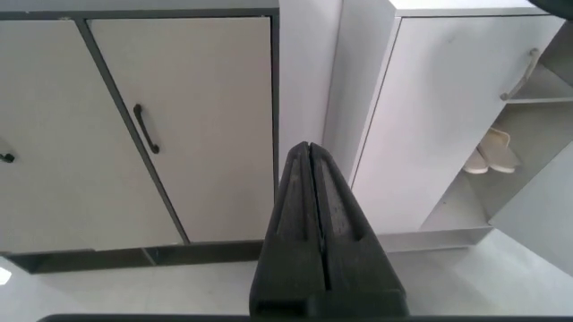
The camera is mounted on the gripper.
Along the camera's viewing axis, the spot at (422, 72) is 20.2 inches out.
The spot at (134, 199) has a depth from the camera of 29.4 inches.
As far as I can tell, the spot at (449, 94) is 22.0 inches from the camera.
The distance of the spot at (110, 111) from the spot at (538, 180) is about 42.9 inches.
The scene depth at the spot at (538, 180) is 32.9 inches.
Between the spot at (46, 289) and the spot at (382, 63), the more distant from the lens is the spot at (46, 289).
The distance between the lens and the spot at (110, 111) is 21.4 inches.
A string stretched from the spot at (46, 289) to the spot at (422, 72) would measure 51.0 inches.
